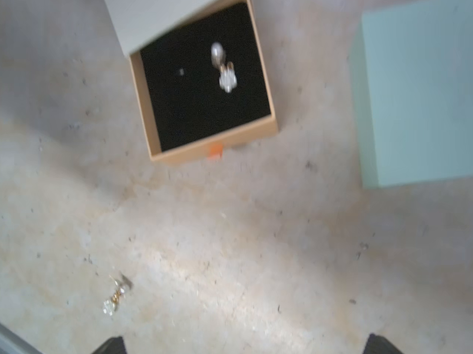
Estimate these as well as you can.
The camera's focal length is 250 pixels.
<question>Check the distance from my fingertips to the jewelry box near <165, 2>. Reply in plain English.</question>
<answer>Straight-line range from the fingertips to the jewelry box near <165, 2>: 19.1cm.</answer>
<question>You're looking through the wrist camera. How would you move to aim straight at the mint box near <465, 80>? Reply in plain English.</question>
<answer>The planar move that aligns the end effector with the mint box near <465, 80> is 11.3cm to the right and 8.2cm up.</answer>
<question>Would moving the gripper 20cm in its pointing direction leave it still before the mint box near <465, 80>? (yes/no)</question>
<answer>no</answer>
